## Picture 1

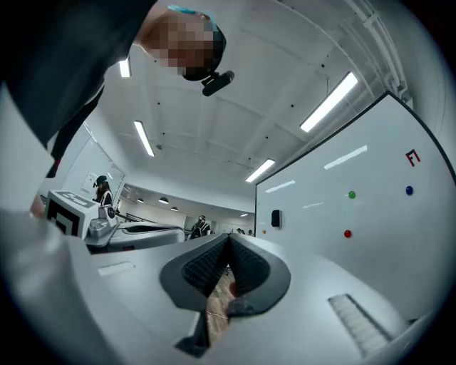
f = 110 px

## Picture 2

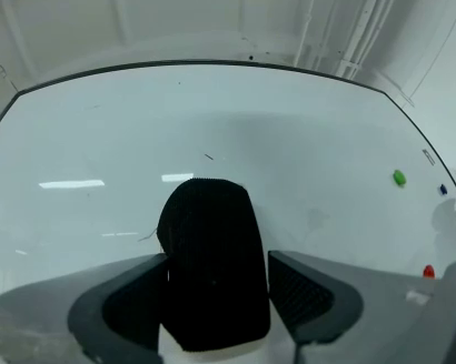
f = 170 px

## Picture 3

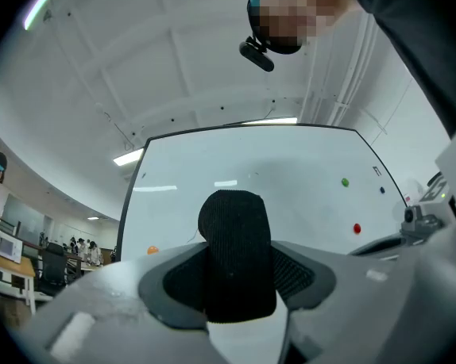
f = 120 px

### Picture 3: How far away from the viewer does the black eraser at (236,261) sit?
From where the picture was taken, the black eraser at (236,261) is about 0.3 feet away.

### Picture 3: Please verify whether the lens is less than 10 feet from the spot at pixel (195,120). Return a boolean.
true

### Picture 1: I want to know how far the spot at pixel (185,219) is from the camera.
The spot at pixel (185,219) appears at a camera distance of 17.6 feet.

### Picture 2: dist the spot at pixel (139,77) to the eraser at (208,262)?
The estimated distance from the eraser at (208,262) to the spot at pixel (139,77) is 1.0 feet.

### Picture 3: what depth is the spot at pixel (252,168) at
The picture puts the spot at pixel (252,168) at a depth of 1.2 feet.

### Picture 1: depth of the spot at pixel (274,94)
The spot at pixel (274,94) has a depth from the camera of 5.9 feet.

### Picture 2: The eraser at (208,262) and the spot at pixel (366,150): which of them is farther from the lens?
In terms of distance to the camera, between the eraser at (208,262) and the spot at pixel (366,150) the larger belongs to the spot at pixel (366,150).

